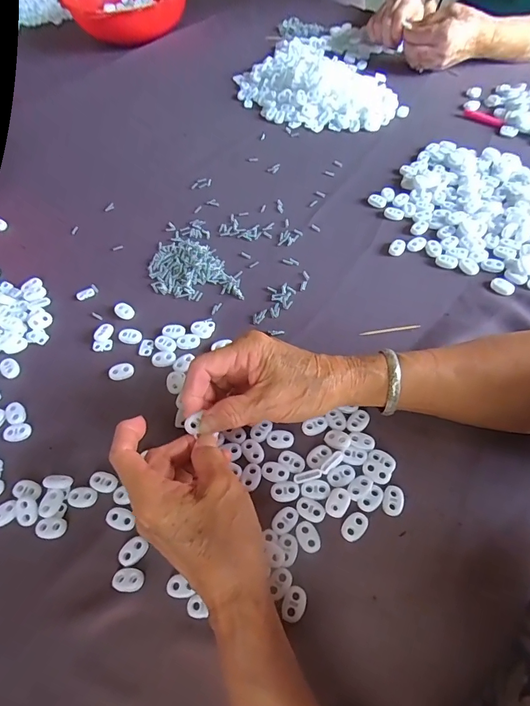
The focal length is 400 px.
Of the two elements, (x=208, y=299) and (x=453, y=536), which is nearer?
(x=453, y=536)

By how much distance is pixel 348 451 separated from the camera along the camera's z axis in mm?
323

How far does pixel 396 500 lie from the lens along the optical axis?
30.0cm

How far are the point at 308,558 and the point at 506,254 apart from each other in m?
0.380

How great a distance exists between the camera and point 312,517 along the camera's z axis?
0.969 ft

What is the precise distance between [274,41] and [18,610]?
3.058ft

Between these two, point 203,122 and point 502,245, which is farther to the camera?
point 203,122

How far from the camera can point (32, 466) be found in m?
0.329

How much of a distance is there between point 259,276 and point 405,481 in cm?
25.7

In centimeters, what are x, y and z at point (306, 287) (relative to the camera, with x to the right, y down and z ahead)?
(4.4, -6.8, 43.4)

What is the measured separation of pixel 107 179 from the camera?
565 mm

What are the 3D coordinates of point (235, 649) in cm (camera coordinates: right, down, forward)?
(-1.6, 15.9, 20.3)

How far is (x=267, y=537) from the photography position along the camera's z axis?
28.7cm

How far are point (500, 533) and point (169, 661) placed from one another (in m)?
0.252

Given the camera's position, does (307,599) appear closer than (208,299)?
Yes

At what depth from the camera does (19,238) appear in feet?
1.632

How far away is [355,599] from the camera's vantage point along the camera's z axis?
265 millimetres

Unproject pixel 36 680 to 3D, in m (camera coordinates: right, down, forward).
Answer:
(-0.151, 0.217, 0.247)

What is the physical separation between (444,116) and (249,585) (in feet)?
2.251

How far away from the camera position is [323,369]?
29.7 cm

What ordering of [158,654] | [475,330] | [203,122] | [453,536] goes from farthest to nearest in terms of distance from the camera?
1. [203,122]
2. [475,330]
3. [453,536]
4. [158,654]

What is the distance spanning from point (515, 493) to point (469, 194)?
35.9 centimetres

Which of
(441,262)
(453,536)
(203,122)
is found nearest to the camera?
(453,536)
